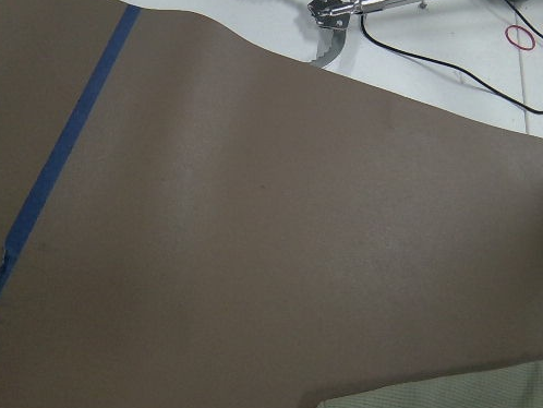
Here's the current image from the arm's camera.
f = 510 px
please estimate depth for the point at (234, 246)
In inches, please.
11.6
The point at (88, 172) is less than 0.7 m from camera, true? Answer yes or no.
yes
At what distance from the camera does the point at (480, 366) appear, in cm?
30.0
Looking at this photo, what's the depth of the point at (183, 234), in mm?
290
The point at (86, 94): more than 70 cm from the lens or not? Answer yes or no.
no
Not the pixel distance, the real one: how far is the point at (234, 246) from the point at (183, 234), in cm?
3.0
